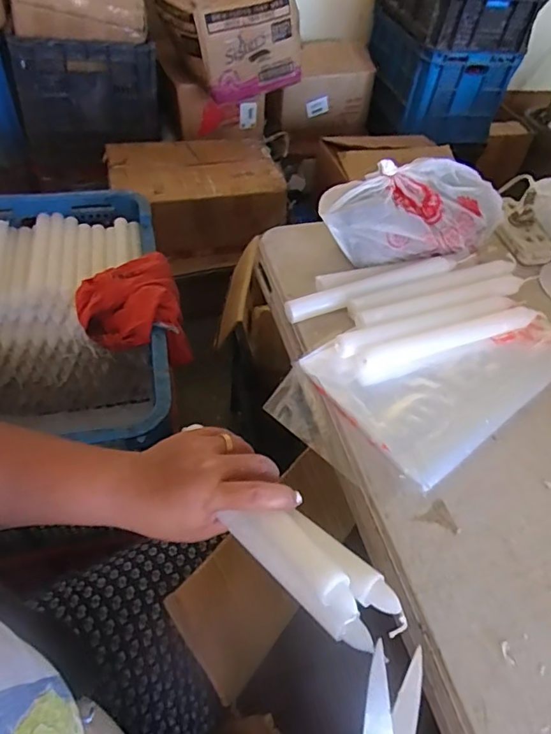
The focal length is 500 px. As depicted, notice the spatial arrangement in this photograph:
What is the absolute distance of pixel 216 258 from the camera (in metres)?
1.366

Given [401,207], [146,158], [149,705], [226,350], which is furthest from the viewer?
[146,158]

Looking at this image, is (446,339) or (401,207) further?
(401,207)

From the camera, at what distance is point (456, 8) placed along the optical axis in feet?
5.256

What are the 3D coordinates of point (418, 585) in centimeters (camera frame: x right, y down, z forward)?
(9.9, 15.2, 35.1)

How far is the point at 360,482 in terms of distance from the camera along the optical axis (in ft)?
1.321

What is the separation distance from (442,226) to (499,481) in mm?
287

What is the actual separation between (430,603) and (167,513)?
195mm

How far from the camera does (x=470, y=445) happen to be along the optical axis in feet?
1.380

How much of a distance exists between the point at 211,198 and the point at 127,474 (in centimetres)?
100.6

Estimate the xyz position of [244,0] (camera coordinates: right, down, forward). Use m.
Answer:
(-0.083, -0.982, 1.347)

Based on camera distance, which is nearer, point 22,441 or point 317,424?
point 22,441

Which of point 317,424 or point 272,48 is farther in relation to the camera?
point 272,48

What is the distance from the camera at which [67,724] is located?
246 mm

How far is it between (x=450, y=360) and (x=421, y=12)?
1.724m

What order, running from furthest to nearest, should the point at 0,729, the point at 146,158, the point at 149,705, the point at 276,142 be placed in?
1. the point at 276,142
2. the point at 146,158
3. the point at 149,705
4. the point at 0,729

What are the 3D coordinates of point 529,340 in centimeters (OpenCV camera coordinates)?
(25.5, -2.7, 50.5)

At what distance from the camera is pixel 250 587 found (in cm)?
51.6

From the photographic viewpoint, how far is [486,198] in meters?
0.563

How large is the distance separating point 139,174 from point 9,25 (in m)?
0.566

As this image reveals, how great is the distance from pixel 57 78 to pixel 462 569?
59.26 inches

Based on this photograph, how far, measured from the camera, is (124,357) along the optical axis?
0.853m

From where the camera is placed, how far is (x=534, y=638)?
1.086 ft
